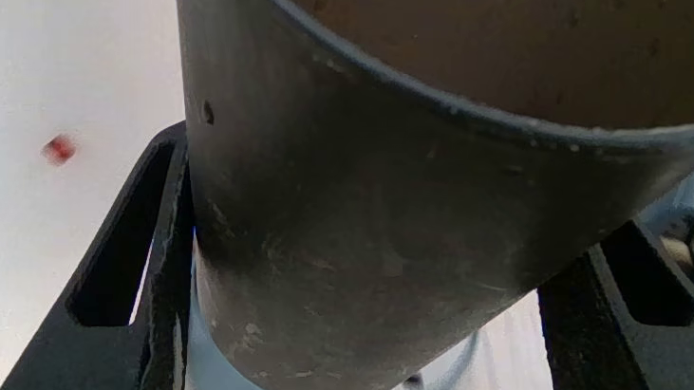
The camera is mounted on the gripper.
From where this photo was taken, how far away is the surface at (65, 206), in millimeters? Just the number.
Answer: 187
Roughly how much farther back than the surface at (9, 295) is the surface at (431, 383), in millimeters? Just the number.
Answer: 47
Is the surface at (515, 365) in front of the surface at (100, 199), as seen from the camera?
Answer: No
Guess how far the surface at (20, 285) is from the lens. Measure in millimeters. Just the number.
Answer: 202
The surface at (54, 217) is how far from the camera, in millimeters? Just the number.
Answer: 188
